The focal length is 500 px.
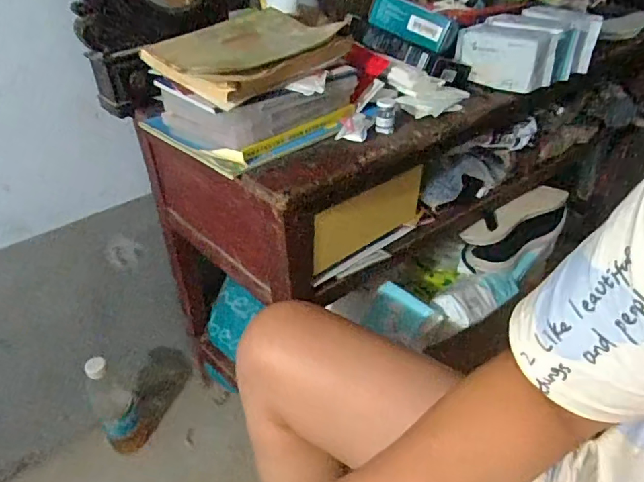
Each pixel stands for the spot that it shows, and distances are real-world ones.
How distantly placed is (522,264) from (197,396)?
2.153ft

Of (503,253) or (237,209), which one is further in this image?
(503,253)

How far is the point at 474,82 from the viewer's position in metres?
0.72

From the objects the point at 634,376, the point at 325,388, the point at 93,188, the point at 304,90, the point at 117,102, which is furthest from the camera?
the point at 93,188

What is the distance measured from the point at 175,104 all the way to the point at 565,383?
1.564 ft

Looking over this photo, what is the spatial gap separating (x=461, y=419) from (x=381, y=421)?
0.14 metres

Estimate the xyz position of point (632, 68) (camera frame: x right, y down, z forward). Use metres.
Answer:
(0.636, -0.355, 1.021)

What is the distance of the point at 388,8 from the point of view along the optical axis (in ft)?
2.36

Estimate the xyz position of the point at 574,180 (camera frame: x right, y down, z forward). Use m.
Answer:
(0.506, -0.121, 0.998)

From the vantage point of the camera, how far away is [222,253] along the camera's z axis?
70.2cm

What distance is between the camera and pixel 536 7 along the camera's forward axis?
81.4 centimetres

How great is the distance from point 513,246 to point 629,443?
507 mm

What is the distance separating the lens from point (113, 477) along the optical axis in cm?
85.0

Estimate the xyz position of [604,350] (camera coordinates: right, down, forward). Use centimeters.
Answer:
(16.7, 6.5, 29.5)

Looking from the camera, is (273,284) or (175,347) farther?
(175,347)

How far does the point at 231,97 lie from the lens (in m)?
0.48

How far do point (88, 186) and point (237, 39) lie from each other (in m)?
0.37

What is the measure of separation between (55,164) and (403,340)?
56.9 centimetres

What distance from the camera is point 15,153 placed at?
0.70 metres

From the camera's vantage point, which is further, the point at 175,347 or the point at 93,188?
the point at 175,347

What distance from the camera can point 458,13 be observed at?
0.77 m

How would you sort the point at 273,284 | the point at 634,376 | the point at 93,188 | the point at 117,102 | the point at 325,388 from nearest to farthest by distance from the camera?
1. the point at 634,376
2. the point at 325,388
3. the point at 273,284
4. the point at 117,102
5. the point at 93,188

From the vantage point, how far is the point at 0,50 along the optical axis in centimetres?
62.4
